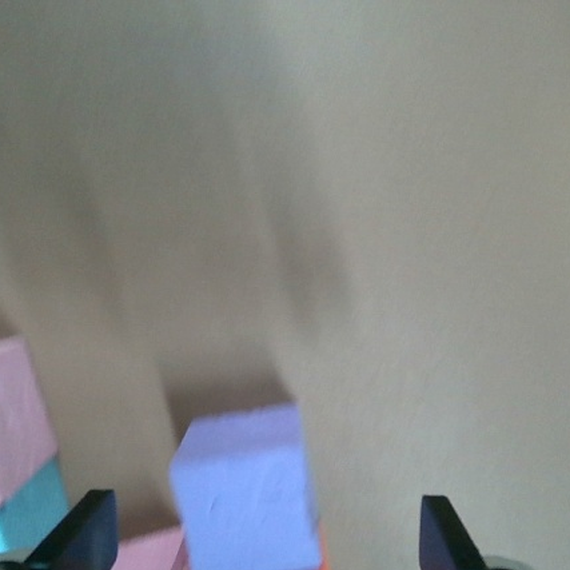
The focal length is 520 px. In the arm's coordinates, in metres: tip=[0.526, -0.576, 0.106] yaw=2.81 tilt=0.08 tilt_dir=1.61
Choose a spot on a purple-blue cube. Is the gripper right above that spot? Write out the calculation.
Purple-blue cube: pixel (239, 470)
Going straight down, the gripper lands at: (274, 451)
Gap right in the picture ≈ -0.015 m
Gap up in the picture ≈ -0.006 m
Picture right, in the arm's axes = (cos(yaw), sin(yaw)) = (cos(2.81), sin(2.81)) = (-0.946, 0.326)
Picture up, in the arm's axes = (-sin(yaw), cos(yaw)) = (-0.326, -0.946)
Move = gap right × picture right + gap up × picture up = -0.015 × (-0.946, 0.326) + (-0.006) × (-0.326, -0.946) = (0.016, 0.001) m
Target = tip + move = (0.526, -0.576) + (0.016, 0.001) = (0.542, -0.575) m
Distance to move = √(0.016² + 0.001²) = 0.016 m
Lined up (within 0.02 m)? 0.016 < 0.02, so yes
